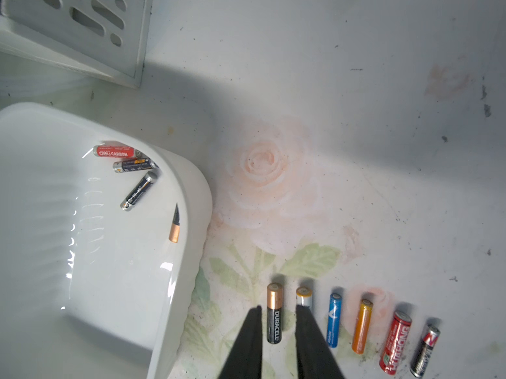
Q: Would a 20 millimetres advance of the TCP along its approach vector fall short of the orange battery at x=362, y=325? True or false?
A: True.
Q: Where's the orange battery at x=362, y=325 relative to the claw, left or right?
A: Right.
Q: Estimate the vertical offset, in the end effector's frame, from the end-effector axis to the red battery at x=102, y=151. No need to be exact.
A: 28 millimetres up.
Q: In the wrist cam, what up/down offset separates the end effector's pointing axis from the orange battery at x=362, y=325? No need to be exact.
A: 92 millimetres down.
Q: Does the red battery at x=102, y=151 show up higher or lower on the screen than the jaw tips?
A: Higher.
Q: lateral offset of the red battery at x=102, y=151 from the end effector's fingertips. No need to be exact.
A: 157 millimetres to the left.
